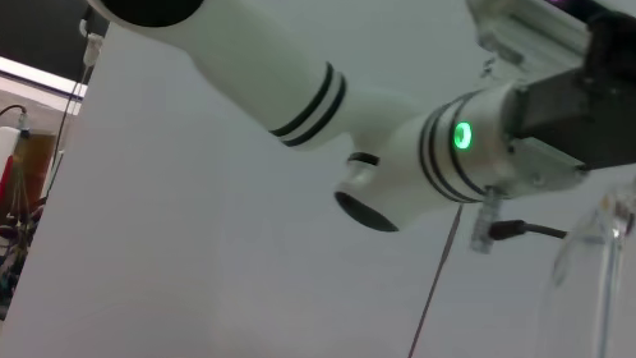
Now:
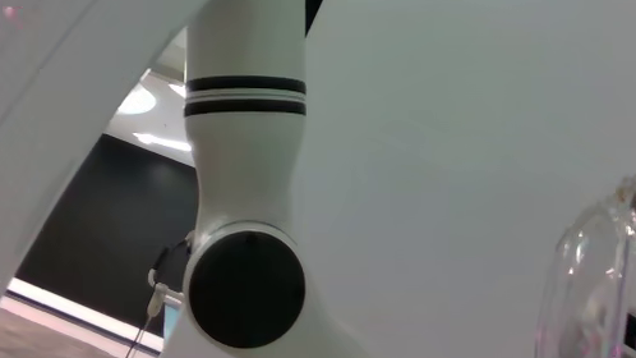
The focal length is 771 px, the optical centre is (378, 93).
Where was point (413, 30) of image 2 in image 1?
out of view
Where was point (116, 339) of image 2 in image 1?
[54, 92]
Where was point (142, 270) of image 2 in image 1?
[72, 21]
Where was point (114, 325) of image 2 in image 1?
[49, 78]
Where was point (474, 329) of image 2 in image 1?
[393, 41]
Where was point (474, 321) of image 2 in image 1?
[393, 34]
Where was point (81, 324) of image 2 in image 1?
[15, 78]
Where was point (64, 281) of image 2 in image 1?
out of view
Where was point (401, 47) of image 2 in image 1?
out of view
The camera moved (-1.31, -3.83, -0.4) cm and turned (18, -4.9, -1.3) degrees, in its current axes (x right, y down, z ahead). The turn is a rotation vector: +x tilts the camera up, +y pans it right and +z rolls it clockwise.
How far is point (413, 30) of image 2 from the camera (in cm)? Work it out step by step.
In image 1: out of view, so can't triangulate
Depth ≈ 85.5 cm
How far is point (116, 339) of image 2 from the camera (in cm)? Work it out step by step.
In image 1: (54, 92)
Lens distortion: small
Corrected for the turn = (54, 92) rotated by (-18, 4.9, 1.3) degrees = (113, 331)
Shift in y = 331 - 339 = -8 px, too small to triangulate
Depth ≈ 520.9 cm
